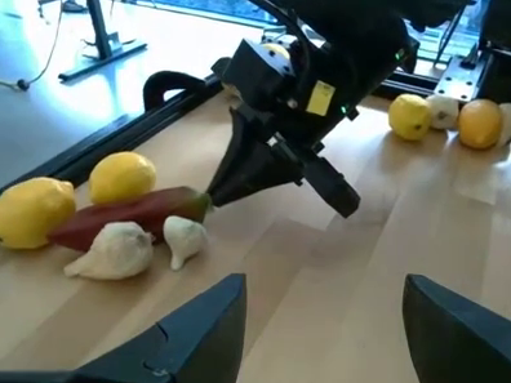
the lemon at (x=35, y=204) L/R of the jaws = left
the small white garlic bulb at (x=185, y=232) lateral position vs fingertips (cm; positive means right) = -9.2
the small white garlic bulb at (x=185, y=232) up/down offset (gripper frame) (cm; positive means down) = 6.5
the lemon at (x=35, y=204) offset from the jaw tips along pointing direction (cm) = 21.6
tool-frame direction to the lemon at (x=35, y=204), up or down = down
